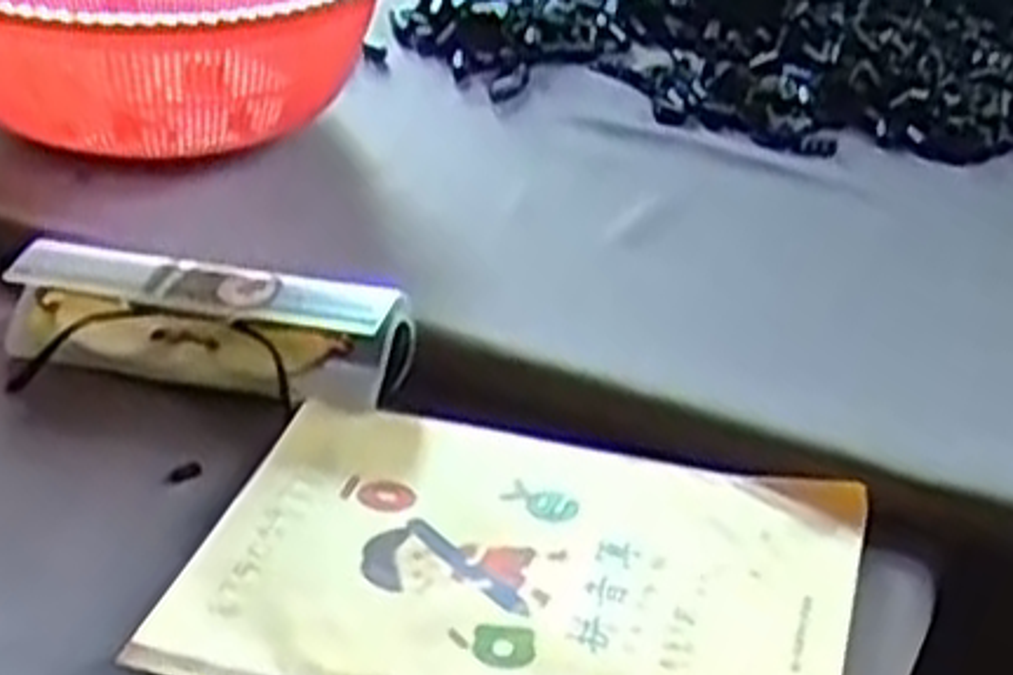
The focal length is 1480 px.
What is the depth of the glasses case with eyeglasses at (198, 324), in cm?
56.2
